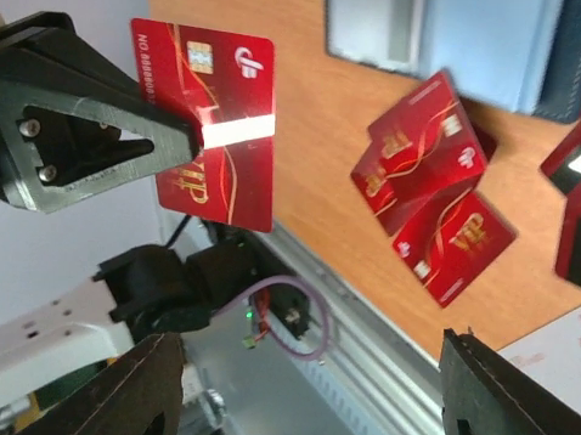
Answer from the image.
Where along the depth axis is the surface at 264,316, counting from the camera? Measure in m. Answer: Approx. 0.511 meters.
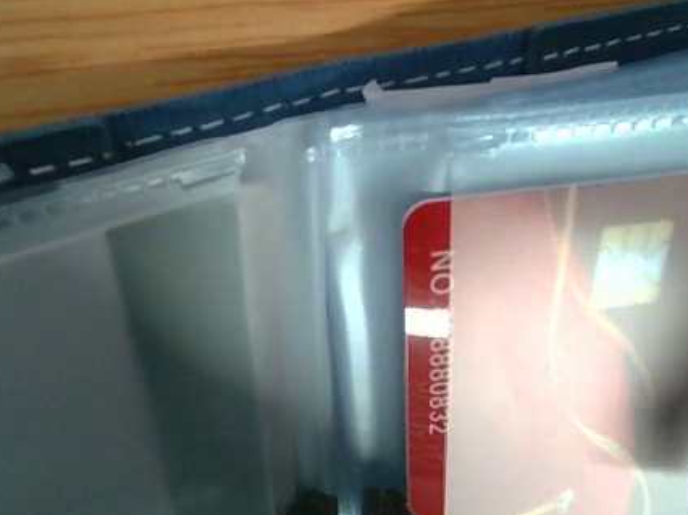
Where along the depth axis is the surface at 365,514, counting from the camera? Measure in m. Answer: Approx. 0.081 meters.
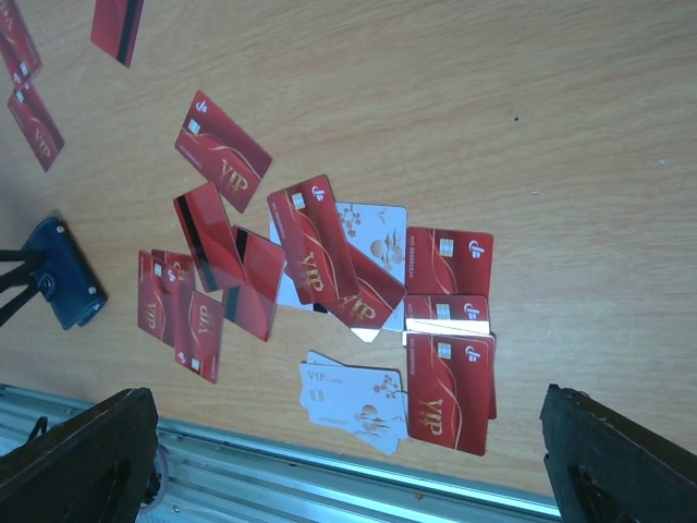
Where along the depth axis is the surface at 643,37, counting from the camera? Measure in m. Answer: Approx. 0.195 meters.
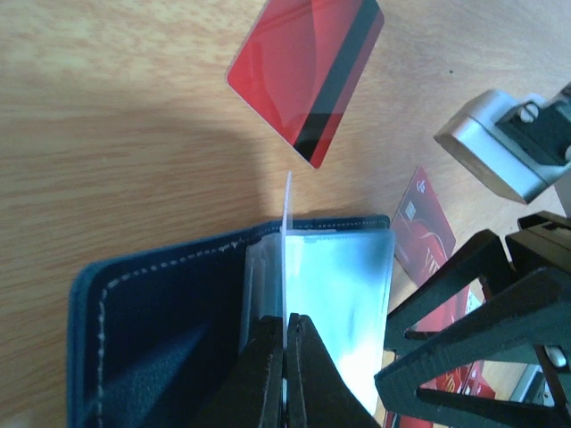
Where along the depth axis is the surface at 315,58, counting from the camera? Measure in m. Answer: Approx. 0.136 meters.
